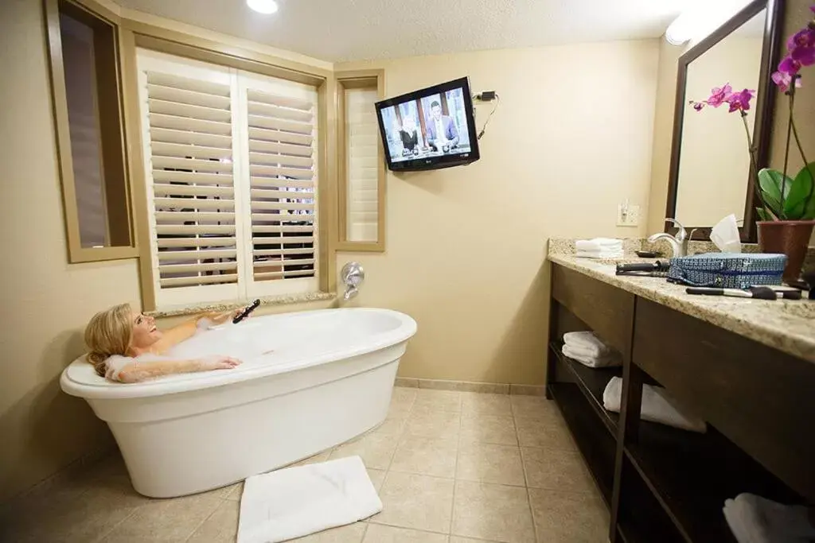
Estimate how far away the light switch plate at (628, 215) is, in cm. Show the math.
Opposite edges: (628, 200), (628, 226)
Real size: about 16.0 cm
Size in pixels = 226 - 200 = 26 px
Focal length: about 320 px
Depth = focal length * real size / size in pixels = 320 * 16.0 / 26 = 196.9 cm
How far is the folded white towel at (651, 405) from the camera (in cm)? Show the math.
Opposite edges: (602, 399), (706, 424)
Real size: about 37.5 cm
Size in pixels = sqrt((706 - 602)^2 + (424 - 399)^2) = 107 px
Depth = focal length * real size / size in pixels = 320 * 37.5 / 107 = 112.1 cm
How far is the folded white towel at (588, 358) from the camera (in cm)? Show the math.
Opposite edges: (561, 353), (621, 360)
Real size: about 29.4 cm
Size in pixels = sqrt((621 - 561)^2 + (360 - 353)^2) = 60 px
Depth = focal length * real size / size in pixels = 320 * 29.4 / 60 = 156.8 cm
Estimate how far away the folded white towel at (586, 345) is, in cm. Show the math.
Opposite edges: (562, 339), (610, 348)
Real size: about 24.6 cm
Size in pixels = sqrt((610 - 562)^2 + (348 - 339)^2) = 49 px
Depth = focal length * real size / size in pixels = 320 * 24.6 / 49 = 160.7 cm
